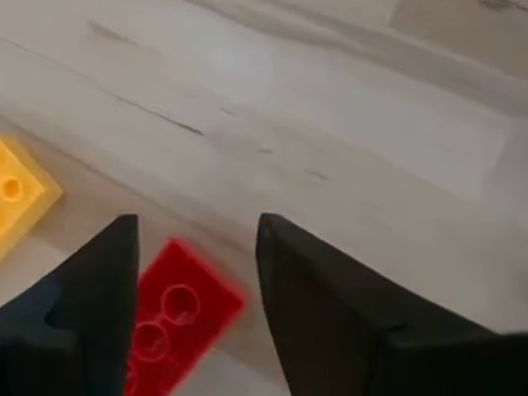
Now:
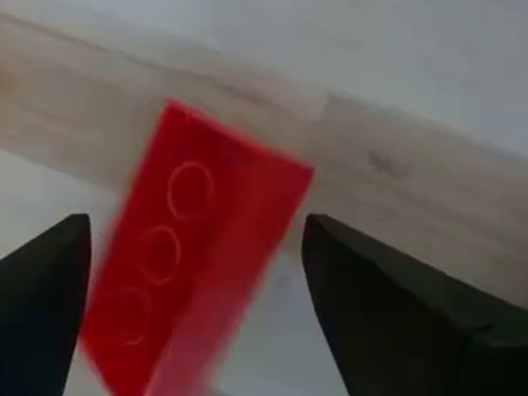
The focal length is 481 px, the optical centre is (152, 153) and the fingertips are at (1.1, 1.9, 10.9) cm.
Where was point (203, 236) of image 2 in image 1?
[183, 337]
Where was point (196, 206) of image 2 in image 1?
[182, 315]
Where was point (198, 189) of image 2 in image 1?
[184, 303]
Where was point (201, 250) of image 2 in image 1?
[180, 347]
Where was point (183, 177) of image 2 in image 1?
[172, 293]
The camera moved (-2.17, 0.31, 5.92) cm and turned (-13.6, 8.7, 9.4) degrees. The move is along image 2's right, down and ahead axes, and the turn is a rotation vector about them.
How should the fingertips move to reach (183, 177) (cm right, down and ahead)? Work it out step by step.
In image 1: (172, 293)
Lens distortion: small
With the camera's turn undone = (172, 293) rotated by (13.6, -8.7, -9.4) degrees = (112, 177)
Shift in x = 112 - 183 = -71 px
Pixels from centre = 112 - 152 = -40 px
Depth = (focal length * move right - pixels from centre * move ahead) / shift = (481 * (-2.17) - (-40) * 5.92) / (-71) = (-1043.77 - (-236.8)) / (-71) = -806.97 / (-71) = 11.4 cm
Right of the camera = (x - centre x) * depth / focal length = (183 - 152) * 11.4 / 481 = 0.7 cm
Down from the camera = (y - centre y) * depth / focal length = (177 - 153) * 11.4 / 481 = 0.6 cm
From the fingertips = (right, down, depth) - fingertips = (0.7, 0.6, 11.4) - (1.1, 1.9, 10.9) = (-0.4, -1.3, 0.5) cm
Between the fingers? maybe
